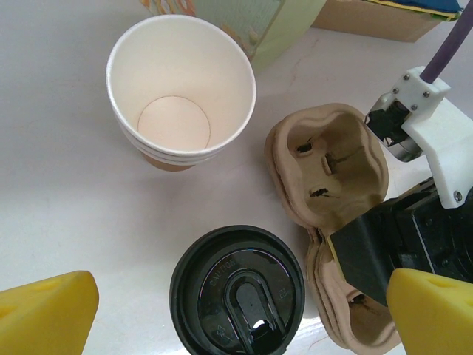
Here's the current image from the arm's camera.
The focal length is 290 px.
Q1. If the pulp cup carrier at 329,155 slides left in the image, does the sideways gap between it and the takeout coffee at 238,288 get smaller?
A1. yes

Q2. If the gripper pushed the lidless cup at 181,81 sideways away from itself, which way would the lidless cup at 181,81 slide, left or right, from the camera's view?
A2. left

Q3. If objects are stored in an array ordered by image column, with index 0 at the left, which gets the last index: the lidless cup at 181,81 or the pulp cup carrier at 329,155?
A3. the pulp cup carrier

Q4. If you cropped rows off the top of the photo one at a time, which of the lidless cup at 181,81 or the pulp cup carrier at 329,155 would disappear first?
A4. the lidless cup

